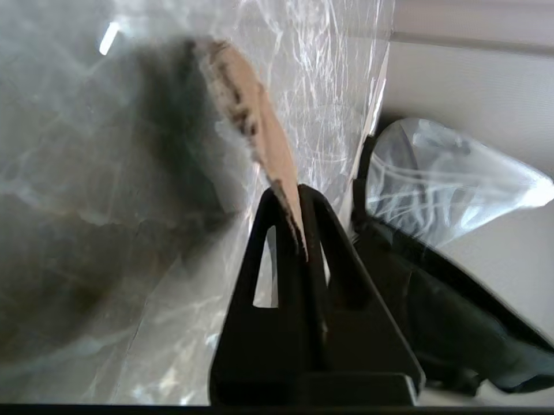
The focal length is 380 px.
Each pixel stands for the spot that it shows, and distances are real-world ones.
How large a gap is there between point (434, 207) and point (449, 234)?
6.1 centimetres

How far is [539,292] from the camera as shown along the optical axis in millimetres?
701

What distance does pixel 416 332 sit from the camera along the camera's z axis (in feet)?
1.732

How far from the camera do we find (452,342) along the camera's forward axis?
20.17 inches

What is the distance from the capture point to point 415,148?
0.689 metres

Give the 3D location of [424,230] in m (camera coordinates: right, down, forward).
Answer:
(0.264, 0.042, 0.684)

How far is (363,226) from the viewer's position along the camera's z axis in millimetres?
580

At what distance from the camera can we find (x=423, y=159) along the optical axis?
69.0cm

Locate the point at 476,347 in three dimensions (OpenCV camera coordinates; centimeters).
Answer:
(26.4, 18.5, 50.4)

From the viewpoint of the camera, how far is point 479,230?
28.92 inches

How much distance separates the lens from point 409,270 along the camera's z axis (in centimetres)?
55.0

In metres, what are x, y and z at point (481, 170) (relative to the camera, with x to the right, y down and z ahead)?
(0.357, -0.064, 0.670)

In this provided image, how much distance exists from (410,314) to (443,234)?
0.222 metres

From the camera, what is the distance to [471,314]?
509mm

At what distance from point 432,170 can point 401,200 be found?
8.0 centimetres
